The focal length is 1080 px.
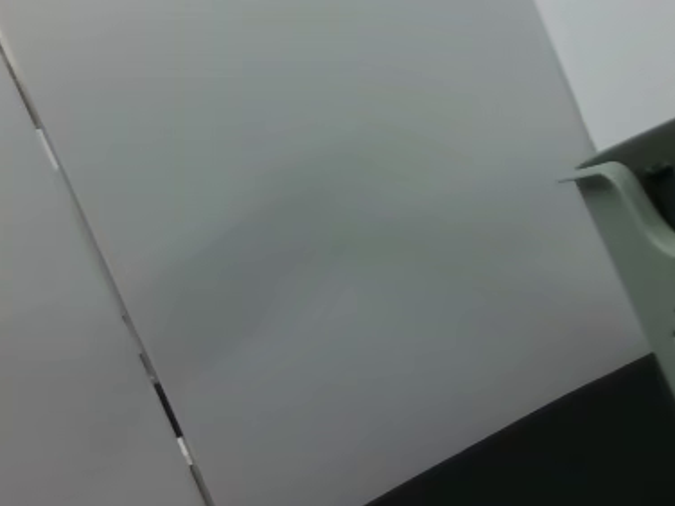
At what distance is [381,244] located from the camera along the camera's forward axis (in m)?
0.82

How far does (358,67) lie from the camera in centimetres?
82.7

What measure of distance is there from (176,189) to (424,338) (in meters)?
0.22

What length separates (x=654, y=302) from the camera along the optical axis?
432mm

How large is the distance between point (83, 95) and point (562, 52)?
0.38 metres

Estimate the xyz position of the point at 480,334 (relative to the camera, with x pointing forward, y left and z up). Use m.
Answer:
(0.847, -0.111, -0.064)

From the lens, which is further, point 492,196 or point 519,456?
point 492,196

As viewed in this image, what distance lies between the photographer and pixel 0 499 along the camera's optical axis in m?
0.73

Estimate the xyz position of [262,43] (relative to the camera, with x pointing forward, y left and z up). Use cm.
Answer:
(80.3, 5.5, 15.6)

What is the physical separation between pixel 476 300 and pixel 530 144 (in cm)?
13.7

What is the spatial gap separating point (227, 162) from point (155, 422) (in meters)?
0.19

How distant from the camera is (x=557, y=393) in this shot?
86.3cm

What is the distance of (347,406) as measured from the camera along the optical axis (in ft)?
2.65

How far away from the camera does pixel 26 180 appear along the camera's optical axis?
0.74 meters

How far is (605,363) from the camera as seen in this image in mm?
881

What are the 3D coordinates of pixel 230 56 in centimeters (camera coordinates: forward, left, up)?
(79.4, 7.8, 14.4)

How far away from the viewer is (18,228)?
0.74 meters

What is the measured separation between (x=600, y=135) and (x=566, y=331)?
161mm

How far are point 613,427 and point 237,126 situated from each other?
13.25 inches
